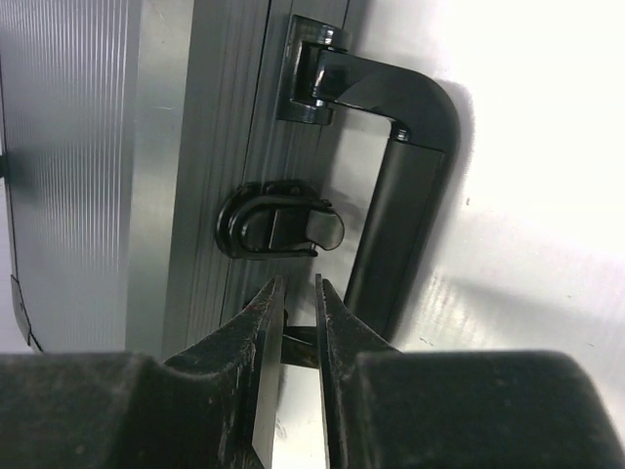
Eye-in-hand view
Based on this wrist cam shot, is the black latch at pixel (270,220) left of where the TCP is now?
yep
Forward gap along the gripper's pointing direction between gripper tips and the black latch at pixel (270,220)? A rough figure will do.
Roughly 4 cm.
